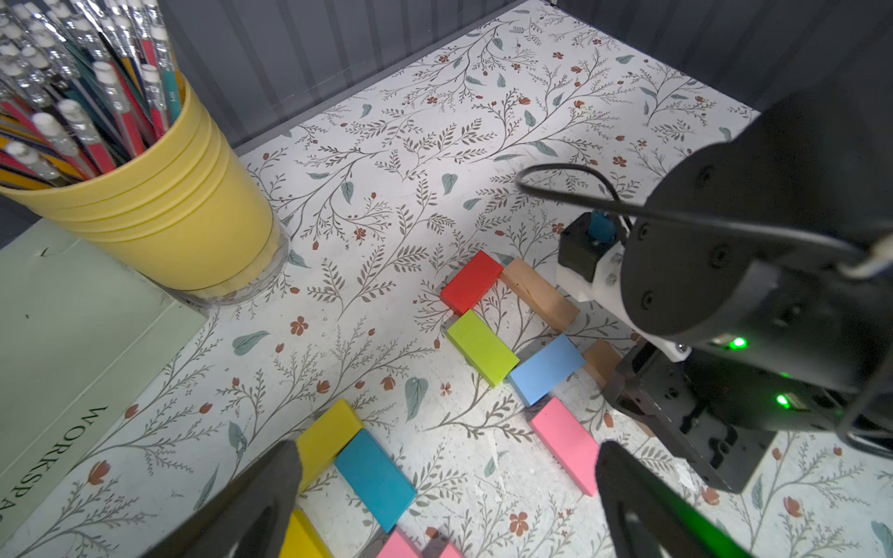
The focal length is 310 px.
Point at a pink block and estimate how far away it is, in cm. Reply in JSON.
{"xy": [556, 427], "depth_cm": 24.0}
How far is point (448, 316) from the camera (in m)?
0.296
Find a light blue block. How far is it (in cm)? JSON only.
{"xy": [547, 368], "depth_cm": 25.9}
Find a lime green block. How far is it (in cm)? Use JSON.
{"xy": [482, 347], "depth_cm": 26.8}
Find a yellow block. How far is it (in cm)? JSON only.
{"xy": [333, 431], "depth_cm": 24.1}
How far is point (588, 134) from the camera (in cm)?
40.3
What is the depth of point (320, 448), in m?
0.236
